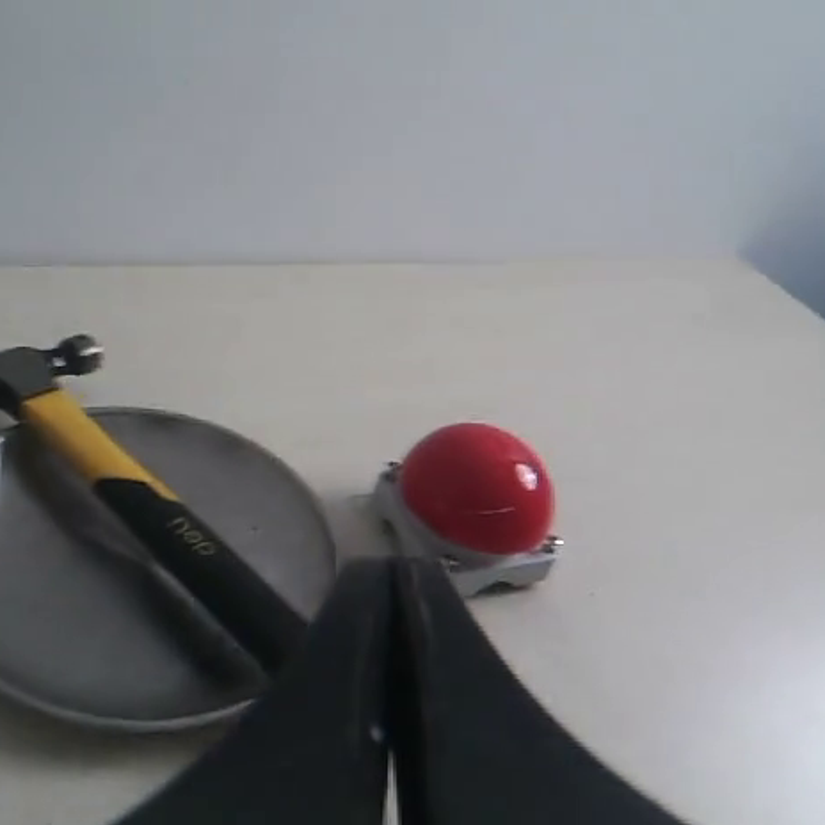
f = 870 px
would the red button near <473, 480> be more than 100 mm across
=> No.
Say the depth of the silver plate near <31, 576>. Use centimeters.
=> Around 41.6 cm.
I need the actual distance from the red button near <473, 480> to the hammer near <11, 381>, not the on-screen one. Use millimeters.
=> The distance is about 252 mm.
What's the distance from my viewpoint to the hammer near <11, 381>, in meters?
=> Depth: 0.467 m.
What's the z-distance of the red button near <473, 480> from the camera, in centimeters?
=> 46.9 cm or so.
